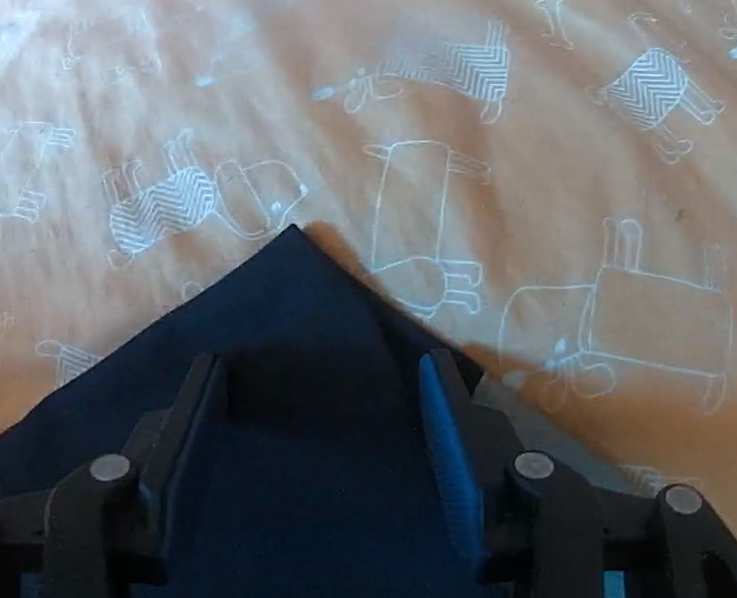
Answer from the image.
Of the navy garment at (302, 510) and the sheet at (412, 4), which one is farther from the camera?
The sheet.
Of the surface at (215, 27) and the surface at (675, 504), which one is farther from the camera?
The surface at (215, 27).
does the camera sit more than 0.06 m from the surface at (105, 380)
Yes.
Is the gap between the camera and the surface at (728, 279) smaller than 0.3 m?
Yes.
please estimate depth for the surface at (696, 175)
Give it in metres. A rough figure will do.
0.14 m.
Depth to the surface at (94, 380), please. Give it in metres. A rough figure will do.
0.13 m.
